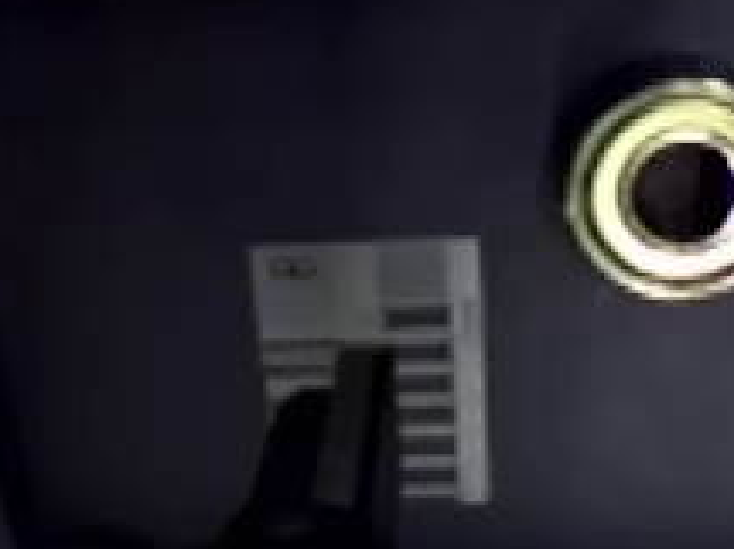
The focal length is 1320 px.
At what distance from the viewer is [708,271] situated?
0.621 ft

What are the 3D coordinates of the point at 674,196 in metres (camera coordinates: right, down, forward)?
(0.046, -0.012, 0.192)

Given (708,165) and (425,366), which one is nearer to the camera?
(708,165)

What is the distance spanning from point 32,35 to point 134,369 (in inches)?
2.29

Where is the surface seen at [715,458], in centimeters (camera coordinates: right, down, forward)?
(5.9, 3.2, 21.6)

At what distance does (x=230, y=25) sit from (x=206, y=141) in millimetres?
19

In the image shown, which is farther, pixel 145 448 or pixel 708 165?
pixel 145 448

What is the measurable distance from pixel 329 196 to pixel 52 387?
0.199 feet

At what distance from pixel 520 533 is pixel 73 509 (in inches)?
3.14

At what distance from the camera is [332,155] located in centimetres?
19.7

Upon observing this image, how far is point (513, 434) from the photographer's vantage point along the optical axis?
0.709 ft

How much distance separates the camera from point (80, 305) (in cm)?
21.2

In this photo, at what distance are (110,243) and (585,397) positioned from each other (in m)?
0.081

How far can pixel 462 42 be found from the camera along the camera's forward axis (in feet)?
0.618

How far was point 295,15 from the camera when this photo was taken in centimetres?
18.8

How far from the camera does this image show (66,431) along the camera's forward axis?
0.732 feet

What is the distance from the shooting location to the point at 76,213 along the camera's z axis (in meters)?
0.205

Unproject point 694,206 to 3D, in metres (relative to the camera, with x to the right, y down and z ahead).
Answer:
(0.049, -0.010, 0.191)

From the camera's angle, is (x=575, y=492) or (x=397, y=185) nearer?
(x=397, y=185)

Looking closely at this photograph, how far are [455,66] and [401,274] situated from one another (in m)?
0.035

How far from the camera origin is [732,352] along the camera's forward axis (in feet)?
0.680
